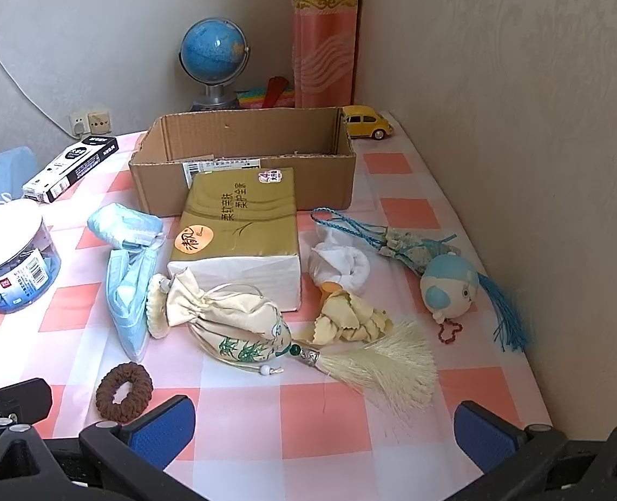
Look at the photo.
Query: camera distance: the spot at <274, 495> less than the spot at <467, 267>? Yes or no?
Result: Yes.
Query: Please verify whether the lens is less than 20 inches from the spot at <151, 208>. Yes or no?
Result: Yes.
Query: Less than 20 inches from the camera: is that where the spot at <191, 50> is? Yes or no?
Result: No.
